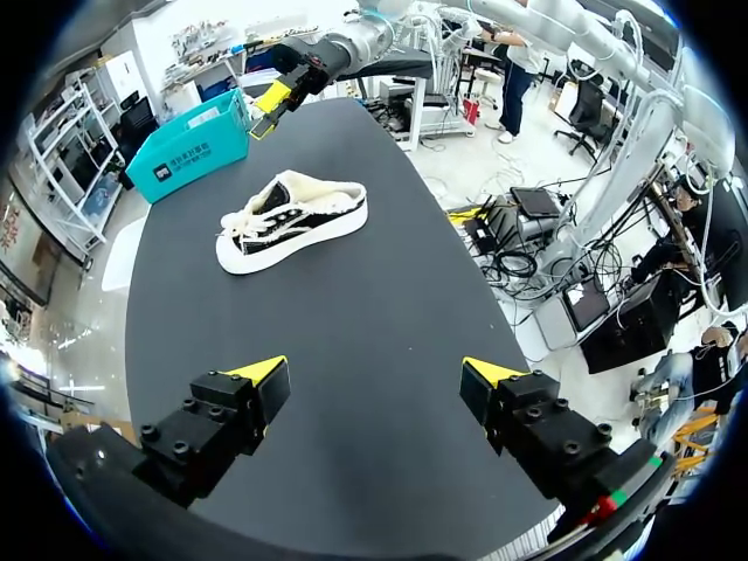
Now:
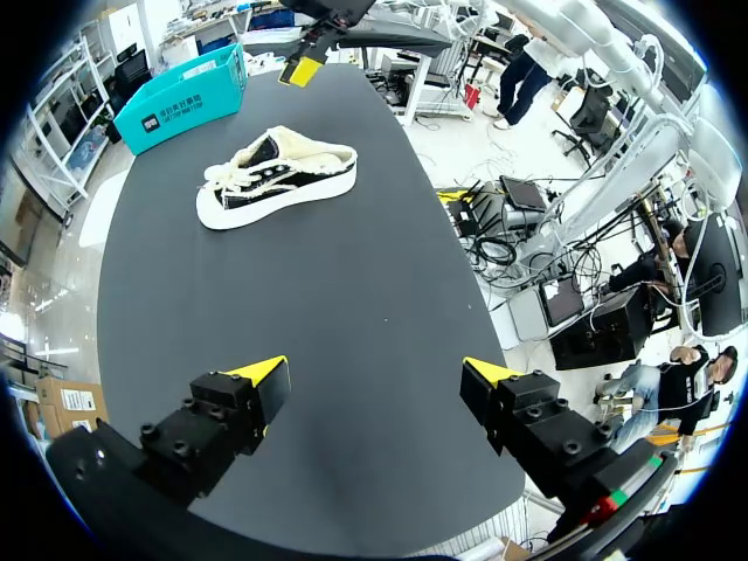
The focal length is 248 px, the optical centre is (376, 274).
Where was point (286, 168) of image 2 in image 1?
[299, 212]
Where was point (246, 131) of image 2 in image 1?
[255, 176]
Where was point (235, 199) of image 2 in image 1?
[253, 244]
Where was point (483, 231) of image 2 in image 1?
[501, 246]
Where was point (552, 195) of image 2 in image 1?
[563, 198]
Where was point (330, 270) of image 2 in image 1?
[351, 305]
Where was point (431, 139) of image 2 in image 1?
[439, 160]
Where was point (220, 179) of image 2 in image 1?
[236, 226]
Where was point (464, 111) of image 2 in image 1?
[466, 127]
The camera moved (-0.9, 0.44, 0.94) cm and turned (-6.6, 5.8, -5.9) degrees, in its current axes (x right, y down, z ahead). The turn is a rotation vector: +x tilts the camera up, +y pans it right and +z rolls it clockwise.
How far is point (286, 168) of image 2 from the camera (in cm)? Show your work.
Same point in image 1: (299, 212)
Lens distortion: too large to triangulate
Estimated depth ≈ 27.7 cm
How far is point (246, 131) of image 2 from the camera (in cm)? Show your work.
Same point in image 1: (255, 176)
Lens distortion: too large to triangulate
Estimated depth ≈ 40.9 cm
